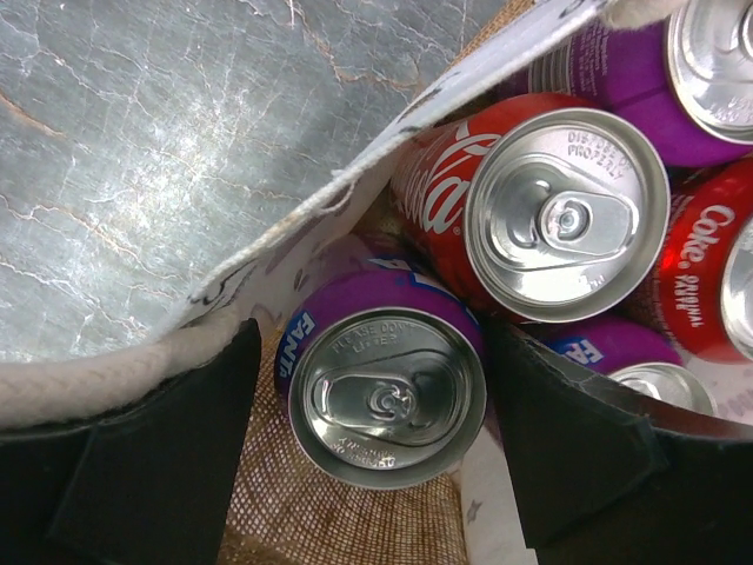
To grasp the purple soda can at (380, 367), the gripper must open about 6cm.
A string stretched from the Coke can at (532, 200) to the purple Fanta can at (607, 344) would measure 5cm.
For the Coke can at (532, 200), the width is 6cm.
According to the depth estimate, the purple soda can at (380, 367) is 12cm from the camera.
